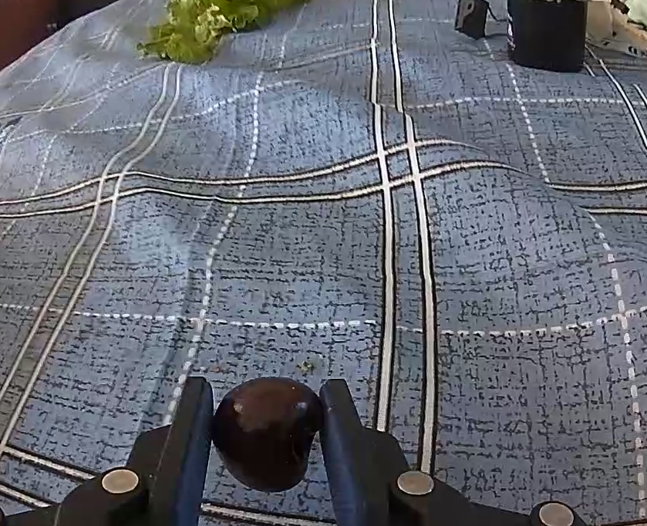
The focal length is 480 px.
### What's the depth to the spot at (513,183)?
About 0.18 meters.

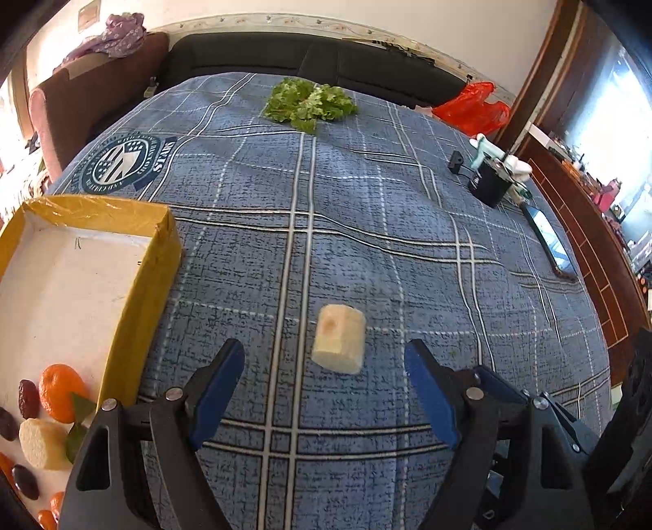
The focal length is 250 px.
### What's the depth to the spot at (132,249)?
About 0.15 meters.

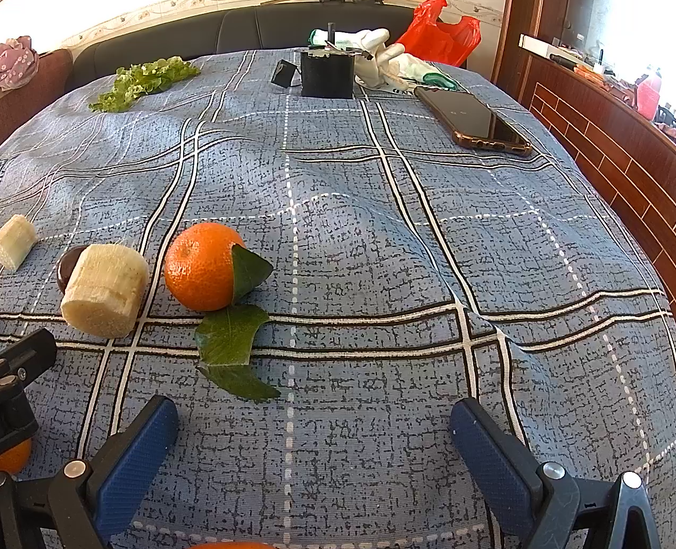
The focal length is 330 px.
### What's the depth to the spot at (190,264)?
About 0.11 meters.

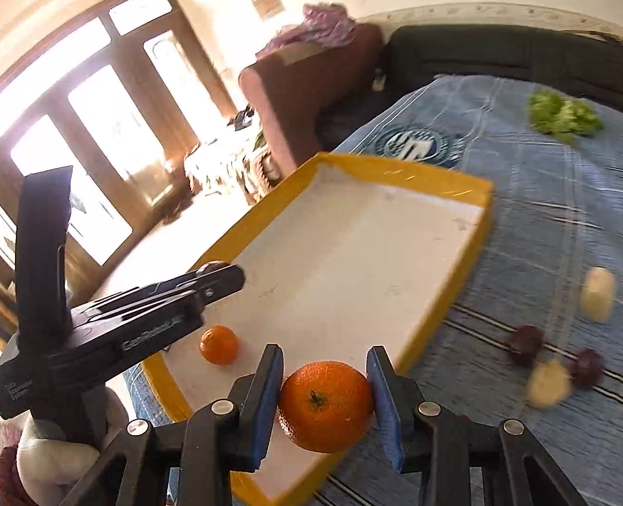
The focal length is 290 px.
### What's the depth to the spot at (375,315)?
About 0.22 meters.

